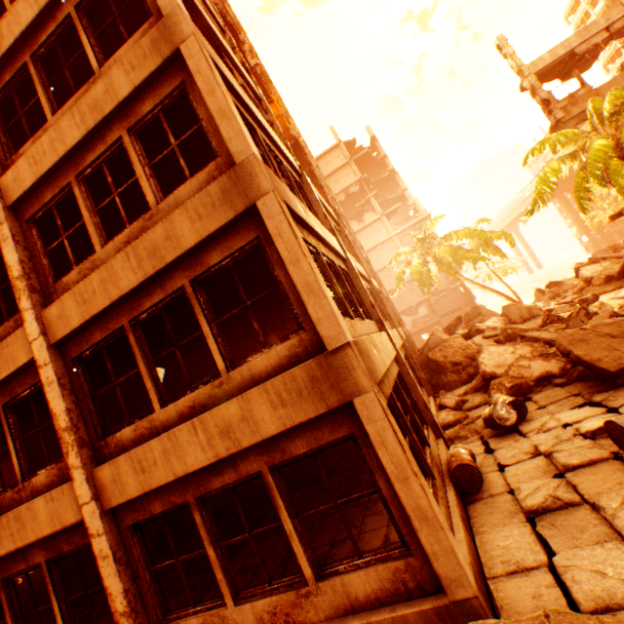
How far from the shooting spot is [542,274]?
250 feet

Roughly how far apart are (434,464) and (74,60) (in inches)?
407

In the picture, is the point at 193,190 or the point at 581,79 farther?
the point at 581,79

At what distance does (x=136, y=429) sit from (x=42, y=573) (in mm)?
17881

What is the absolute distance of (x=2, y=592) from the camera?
19.7ft

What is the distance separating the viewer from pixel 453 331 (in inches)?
804

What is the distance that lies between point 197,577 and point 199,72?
32.3 feet

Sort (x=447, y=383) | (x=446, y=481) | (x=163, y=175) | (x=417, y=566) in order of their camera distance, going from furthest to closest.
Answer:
(x=447, y=383) → (x=163, y=175) → (x=446, y=481) → (x=417, y=566)

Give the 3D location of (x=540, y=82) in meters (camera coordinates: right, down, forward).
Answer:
(13.32, -13.37, 18.17)

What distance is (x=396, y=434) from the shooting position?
375cm

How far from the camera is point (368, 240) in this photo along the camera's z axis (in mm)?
42438

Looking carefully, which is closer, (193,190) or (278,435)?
(278,435)

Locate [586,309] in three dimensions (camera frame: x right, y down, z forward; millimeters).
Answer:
(9209, -82, 10469)

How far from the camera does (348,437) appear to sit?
4090 millimetres

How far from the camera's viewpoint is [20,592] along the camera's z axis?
1352cm

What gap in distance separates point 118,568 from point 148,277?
15.1 feet

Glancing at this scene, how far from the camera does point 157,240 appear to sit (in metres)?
4.96

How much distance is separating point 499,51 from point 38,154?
23.1 meters

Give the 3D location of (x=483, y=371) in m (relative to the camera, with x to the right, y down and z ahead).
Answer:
(6.02, 2.11, 10.98)

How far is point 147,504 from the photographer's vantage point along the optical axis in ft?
16.4

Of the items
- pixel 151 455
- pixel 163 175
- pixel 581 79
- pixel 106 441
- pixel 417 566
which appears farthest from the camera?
pixel 581 79

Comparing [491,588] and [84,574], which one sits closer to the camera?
[491,588]

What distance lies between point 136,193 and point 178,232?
3.96m
